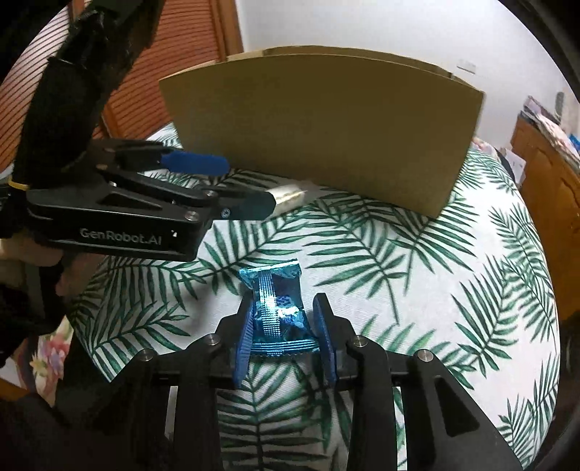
In terms of distance to the camera, which is greater: the point at (457, 117) or the point at (378, 174)? Reply in plain English. The point at (378, 174) is deeper.
the point at (222, 283) or the point at (226, 405) nearer to camera
Reply in plain English. The closer one is the point at (226, 405).
80 mm — is the point at (311, 400) closer than that to the camera? Answer yes or no. no
Report the depth value at the point at (191, 353). I need it in mm. Reply in plain English. That's 70 mm.
What's the camera's distance to the point at (327, 273) (mm)? Reply in plain English. Close to 150 mm.
Work out how far the point at (191, 353) is from the point at (378, 174). I need it in mm. Reply in plain English. They're about 177 mm apart.
